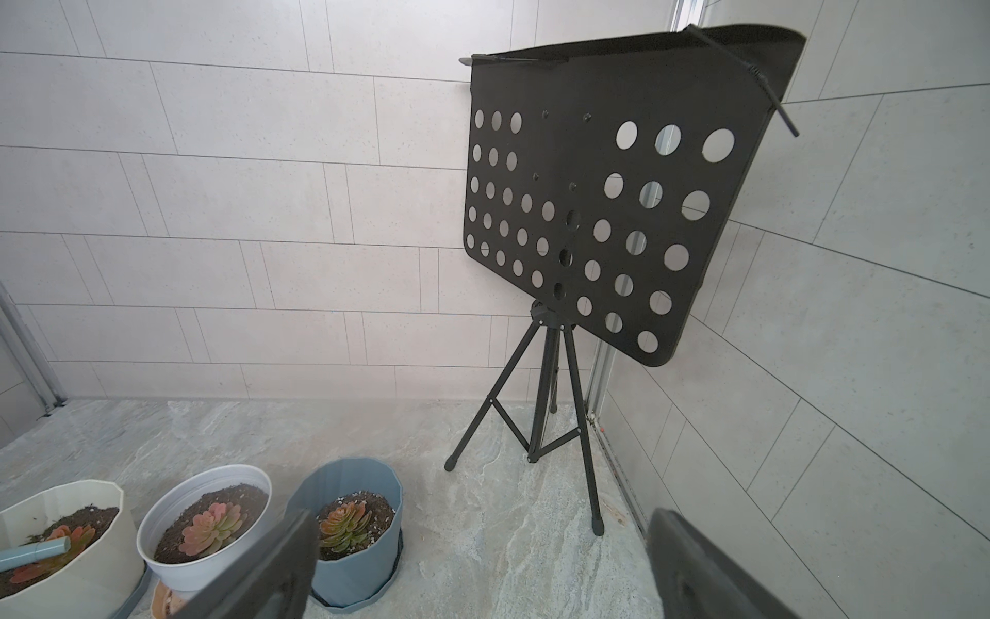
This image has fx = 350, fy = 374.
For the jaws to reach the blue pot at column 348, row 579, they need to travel 154 millimeters to the left, 330 millimeters down and 172 millimeters forward.
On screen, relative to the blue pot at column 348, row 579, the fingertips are higher.
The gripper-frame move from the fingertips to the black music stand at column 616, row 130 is 133 millimeters to the right, 98 millimeters up and 332 millimeters forward.
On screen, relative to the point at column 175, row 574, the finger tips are higher.
